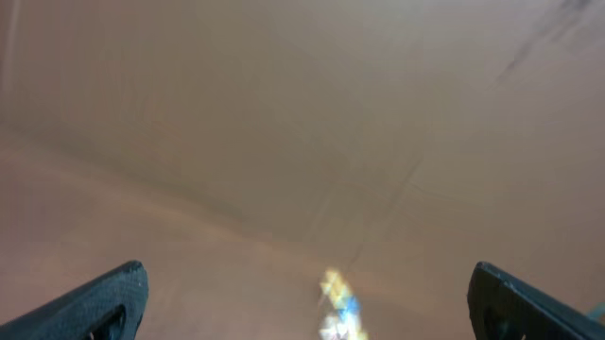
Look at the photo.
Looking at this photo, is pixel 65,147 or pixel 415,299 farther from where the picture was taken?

pixel 415,299

